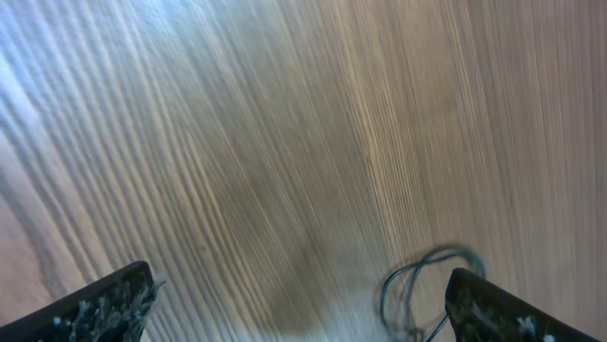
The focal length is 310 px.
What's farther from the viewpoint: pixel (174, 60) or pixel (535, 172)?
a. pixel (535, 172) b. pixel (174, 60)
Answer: a
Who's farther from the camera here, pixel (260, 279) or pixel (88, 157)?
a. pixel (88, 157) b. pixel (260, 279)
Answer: b
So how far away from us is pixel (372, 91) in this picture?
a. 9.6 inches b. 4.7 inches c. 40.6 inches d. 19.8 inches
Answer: a
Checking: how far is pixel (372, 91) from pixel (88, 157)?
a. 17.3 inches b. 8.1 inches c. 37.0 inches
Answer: b
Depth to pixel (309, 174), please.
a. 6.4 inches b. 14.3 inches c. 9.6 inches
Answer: c
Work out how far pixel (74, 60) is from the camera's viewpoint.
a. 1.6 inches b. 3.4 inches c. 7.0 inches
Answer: c
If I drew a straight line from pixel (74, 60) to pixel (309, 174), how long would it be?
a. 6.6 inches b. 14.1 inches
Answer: a
